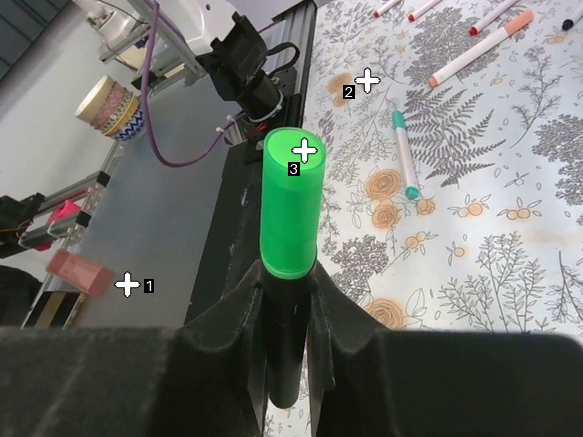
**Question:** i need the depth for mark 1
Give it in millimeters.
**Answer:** roughly 549 mm

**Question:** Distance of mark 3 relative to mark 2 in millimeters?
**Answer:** roughly 450 mm

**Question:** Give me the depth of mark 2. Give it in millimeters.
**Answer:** roughly 485 mm

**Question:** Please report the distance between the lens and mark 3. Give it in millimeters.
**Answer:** roughly 83 mm

